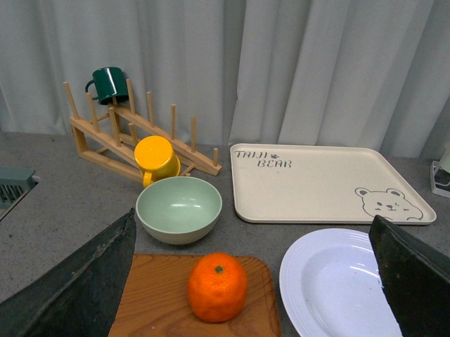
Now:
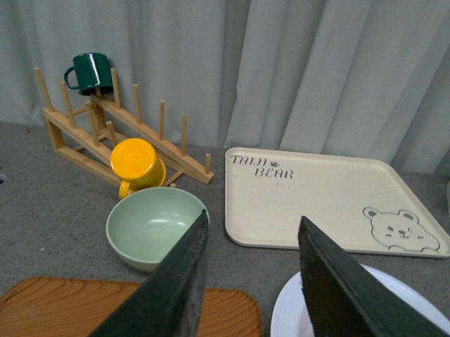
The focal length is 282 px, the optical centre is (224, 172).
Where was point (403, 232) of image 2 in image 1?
[390, 206]
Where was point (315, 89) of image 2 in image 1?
[306, 87]
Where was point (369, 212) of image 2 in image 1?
[360, 191]
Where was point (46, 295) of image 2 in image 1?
hidden
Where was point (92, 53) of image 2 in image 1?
[108, 67]
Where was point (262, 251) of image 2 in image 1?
[268, 226]
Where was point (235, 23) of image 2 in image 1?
[232, 34]
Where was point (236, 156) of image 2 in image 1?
[240, 151]
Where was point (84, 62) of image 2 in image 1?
[102, 76]
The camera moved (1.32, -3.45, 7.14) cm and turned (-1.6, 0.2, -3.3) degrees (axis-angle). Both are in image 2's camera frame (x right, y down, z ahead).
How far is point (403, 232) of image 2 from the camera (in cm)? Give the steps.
Match in image 1: (390, 206)
Lens distortion: small
With the camera's turn undone = (390, 206) rotated by (1.6, -0.2, 3.3) degrees = (386, 207)
Disparity in y = 207 − 232 = -25 px
Pixels from centre = 207 − 172 = 35 px
Depth = (focal length × move down − pixels from centre × move ahead) / disparity = (282 × (-3.45) − 35 × 7.14) / (-25) = (-972.9 − 249.9) / (-25) = -1222.8 / (-25) = 48.9 cm
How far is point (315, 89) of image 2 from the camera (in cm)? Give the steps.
Match in image 1: (306, 87)
Lens distortion: small
With the camera's turn undone = (306, 87) rotated by (1.6, -0.2, 3.3) degrees = (311, 83)
Disparity in y = 83 − 89 = -6 px, too small to triangulate
Estimated depth ≈ 55.2 cm
